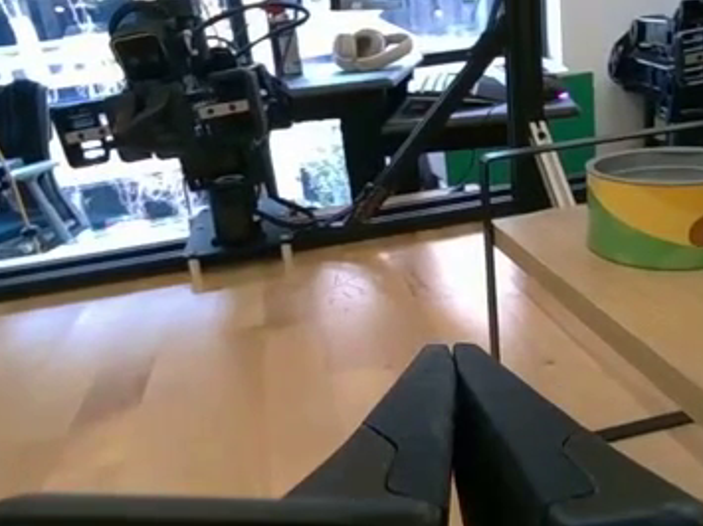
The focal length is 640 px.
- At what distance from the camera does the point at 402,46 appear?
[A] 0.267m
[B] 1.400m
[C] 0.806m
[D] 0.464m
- [B]
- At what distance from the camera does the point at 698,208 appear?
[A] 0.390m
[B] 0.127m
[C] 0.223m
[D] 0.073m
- [C]
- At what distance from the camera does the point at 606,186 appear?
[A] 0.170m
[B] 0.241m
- [B]
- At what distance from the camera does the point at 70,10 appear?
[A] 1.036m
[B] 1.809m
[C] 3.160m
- [C]
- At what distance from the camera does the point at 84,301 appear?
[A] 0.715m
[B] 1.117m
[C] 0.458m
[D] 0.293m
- [A]
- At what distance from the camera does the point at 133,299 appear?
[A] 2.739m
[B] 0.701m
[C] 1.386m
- [B]
